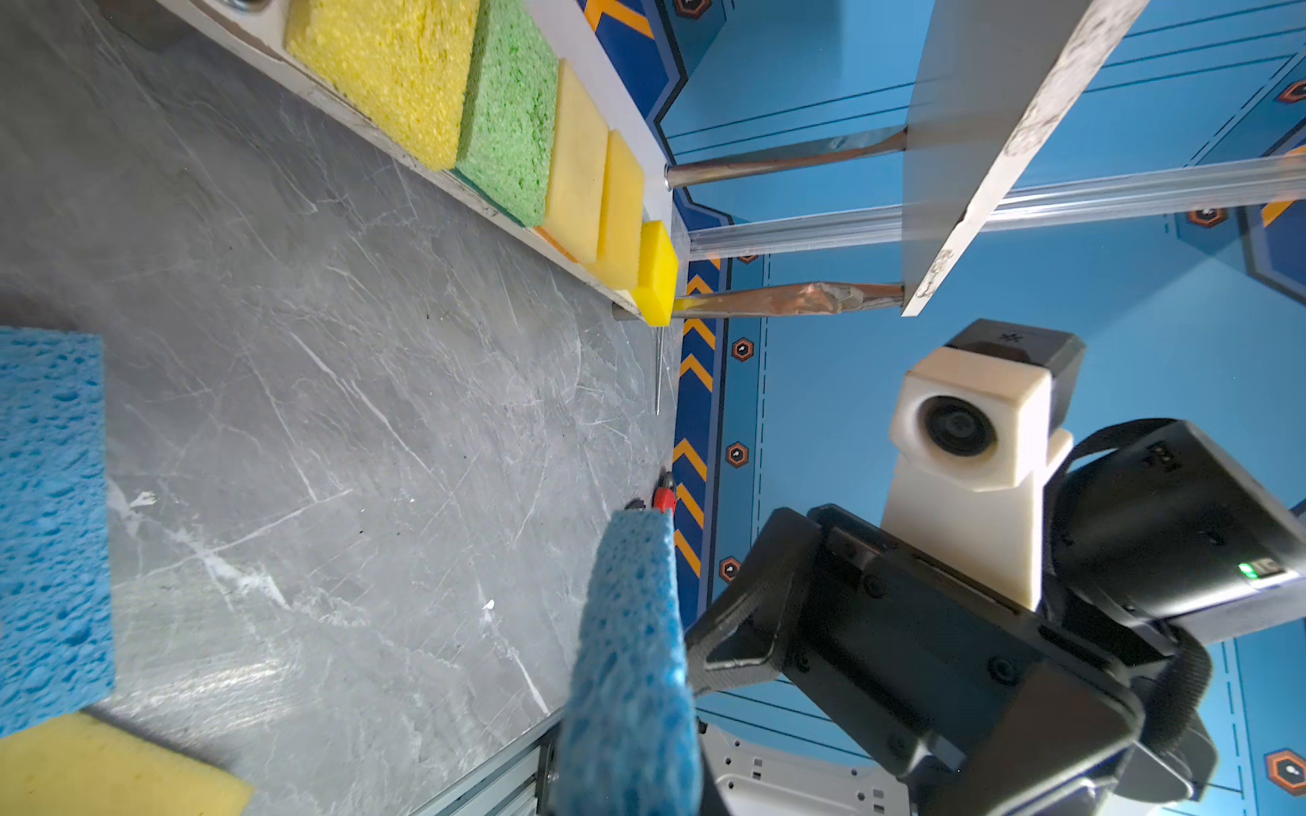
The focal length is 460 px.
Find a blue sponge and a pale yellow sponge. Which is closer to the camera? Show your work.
Blue sponge: pixel (628, 740), depth ≈ 6.1 cm
Pale yellow sponge: pixel (388, 49), depth ≈ 20.0 cm
Comparison: 6.1 < 20.0
Closer: blue sponge
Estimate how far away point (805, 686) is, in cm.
18.8
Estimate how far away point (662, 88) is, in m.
0.642
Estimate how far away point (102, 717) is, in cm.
18.2
